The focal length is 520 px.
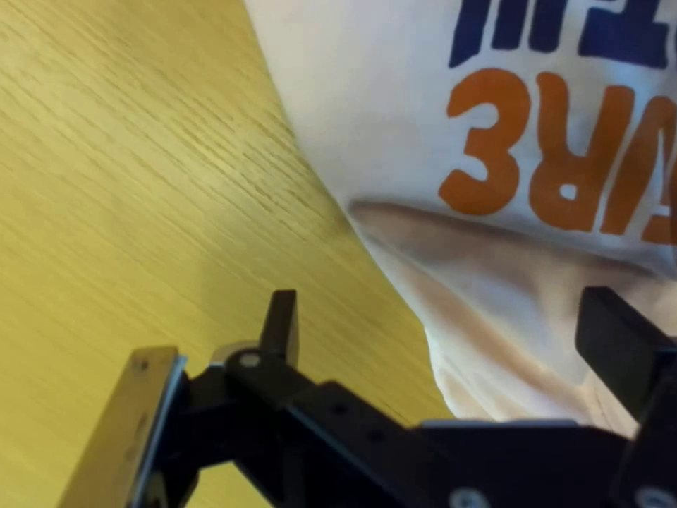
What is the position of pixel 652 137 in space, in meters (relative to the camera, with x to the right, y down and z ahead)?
(0.090, -0.033, 0.147)

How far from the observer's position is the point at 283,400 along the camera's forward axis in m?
0.096

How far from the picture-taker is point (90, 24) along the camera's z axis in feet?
0.599

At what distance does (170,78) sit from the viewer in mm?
186

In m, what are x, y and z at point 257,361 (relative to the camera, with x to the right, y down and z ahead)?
(-0.018, 0.024, 0.115)

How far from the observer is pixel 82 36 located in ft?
0.606

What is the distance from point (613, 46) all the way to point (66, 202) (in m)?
0.204

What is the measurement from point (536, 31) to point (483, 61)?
0.62 inches

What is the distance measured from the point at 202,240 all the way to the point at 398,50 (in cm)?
11.1

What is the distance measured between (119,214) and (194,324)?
0.188 ft

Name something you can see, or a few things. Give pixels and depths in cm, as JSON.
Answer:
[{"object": "cream shirt", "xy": [377, 113], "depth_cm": 15.6}]

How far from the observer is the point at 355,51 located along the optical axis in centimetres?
15.3

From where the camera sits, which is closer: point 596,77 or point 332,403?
point 332,403

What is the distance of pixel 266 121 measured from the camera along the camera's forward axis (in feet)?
0.616

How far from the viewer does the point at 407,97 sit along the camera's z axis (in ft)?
0.502

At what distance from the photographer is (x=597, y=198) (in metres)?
0.154

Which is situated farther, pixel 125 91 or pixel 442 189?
pixel 125 91

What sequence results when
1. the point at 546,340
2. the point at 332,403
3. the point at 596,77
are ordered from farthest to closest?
the point at 546,340
the point at 596,77
the point at 332,403
